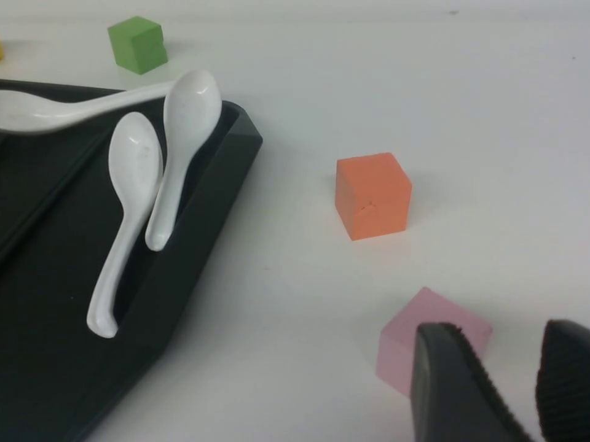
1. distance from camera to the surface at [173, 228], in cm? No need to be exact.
32 cm
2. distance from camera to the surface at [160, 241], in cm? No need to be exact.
32 cm
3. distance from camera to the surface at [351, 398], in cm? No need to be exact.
26 cm
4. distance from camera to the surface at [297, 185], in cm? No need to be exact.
40 cm
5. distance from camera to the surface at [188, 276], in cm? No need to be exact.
30 cm
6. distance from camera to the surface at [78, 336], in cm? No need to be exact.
29 cm
